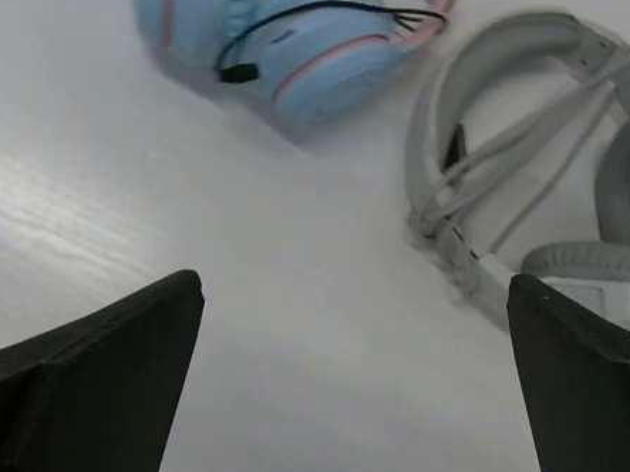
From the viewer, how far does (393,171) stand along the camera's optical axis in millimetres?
335

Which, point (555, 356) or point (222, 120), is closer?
point (555, 356)

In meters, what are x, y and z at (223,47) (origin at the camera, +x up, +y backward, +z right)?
(0.087, -0.260, -0.042)

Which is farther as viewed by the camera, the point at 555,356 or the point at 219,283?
the point at 219,283

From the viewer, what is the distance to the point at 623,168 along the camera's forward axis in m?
0.34

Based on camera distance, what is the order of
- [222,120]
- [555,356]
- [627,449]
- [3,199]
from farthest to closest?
[222,120], [3,199], [555,356], [627,449]

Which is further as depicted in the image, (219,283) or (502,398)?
(502,398)

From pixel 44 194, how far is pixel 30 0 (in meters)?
0.10

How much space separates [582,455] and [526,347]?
0.04 metres

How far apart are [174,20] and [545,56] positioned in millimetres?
236

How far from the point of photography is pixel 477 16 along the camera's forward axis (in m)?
0.36

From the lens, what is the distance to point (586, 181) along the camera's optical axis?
36.7 centimetres

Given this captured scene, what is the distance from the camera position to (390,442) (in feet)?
1.03

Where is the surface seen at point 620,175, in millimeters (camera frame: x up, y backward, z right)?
(39, -345, 200)

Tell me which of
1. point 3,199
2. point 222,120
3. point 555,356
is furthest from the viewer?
point 222,120

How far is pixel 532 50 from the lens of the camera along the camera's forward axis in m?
0.34

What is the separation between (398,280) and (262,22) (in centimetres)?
16.3

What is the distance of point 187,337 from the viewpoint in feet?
0.47

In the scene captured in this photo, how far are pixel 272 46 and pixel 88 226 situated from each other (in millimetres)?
131

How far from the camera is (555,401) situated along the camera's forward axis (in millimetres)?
107

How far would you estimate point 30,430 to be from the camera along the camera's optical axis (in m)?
0.08

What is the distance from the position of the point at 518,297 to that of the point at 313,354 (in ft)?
0.62

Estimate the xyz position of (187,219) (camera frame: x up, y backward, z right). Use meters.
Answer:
(0.009, -0.305, -0.067)
